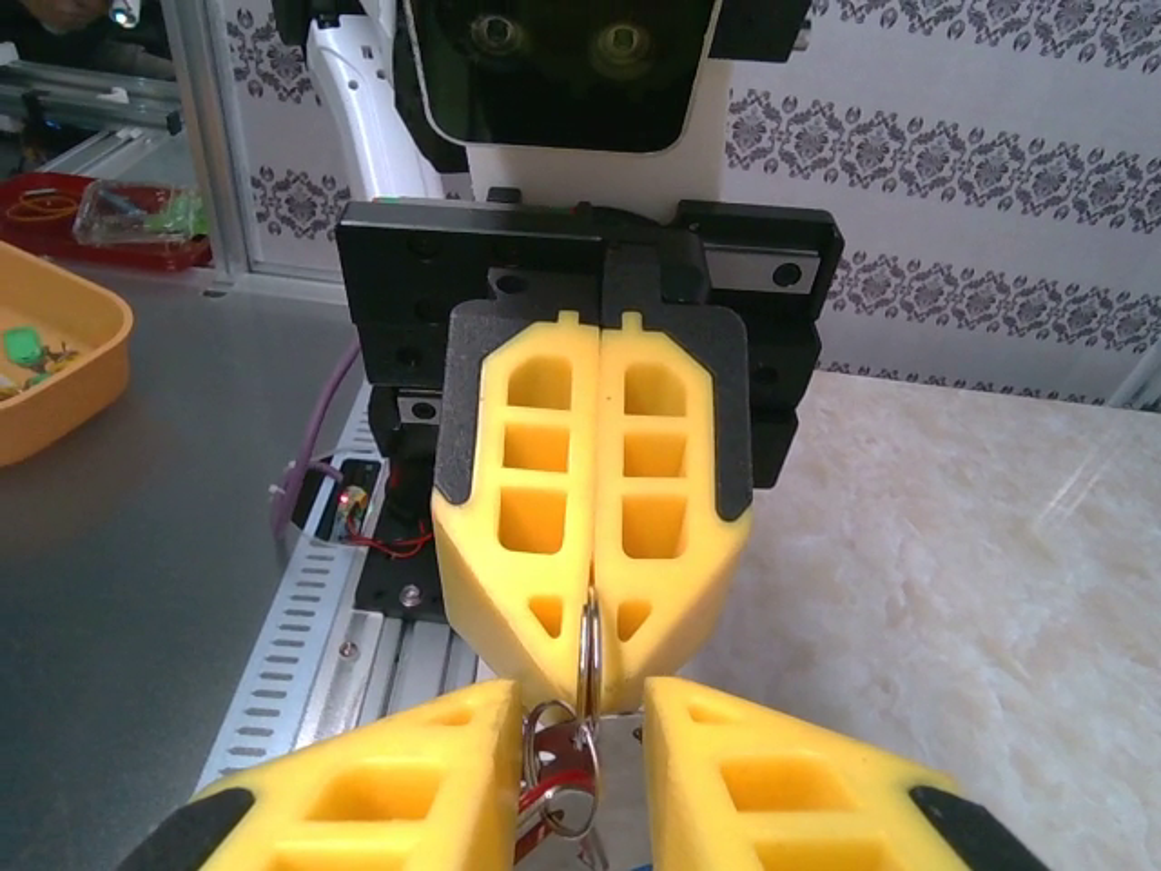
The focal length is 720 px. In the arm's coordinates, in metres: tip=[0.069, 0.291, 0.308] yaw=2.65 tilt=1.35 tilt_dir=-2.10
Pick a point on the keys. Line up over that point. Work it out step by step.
Keys: pixel (554, 761)
Where the gripper would land: (579, 734)
Error right in the image ≈ -0.001 m
Error up in the image ≈ 0.003 m
Image right, in the arm's axes = (cos(yaw), sin(yaw)) = (cos(2.65), sin(2.65)) = (-0.882, 0.472)
Image up, in the arm's axes = (-sin(yaw), cos(yaw)) = (-0.472, -0.882)
Move = error right × image right + error up × image up = -0.001 × (-0.882, 0.472) + 0.003 × (-0.472, -0.882) = (-0.001, -0.003) m
Target = tip + move = (0.069, 0.291) + (-0.001, -0.003) = (0.068, 0.288) m
Length of the move = √((-0.001)² + (-0.003)²) = 0.003 m
Already lined up (within 0.02 m)? 0.003 < 0.02, so yes
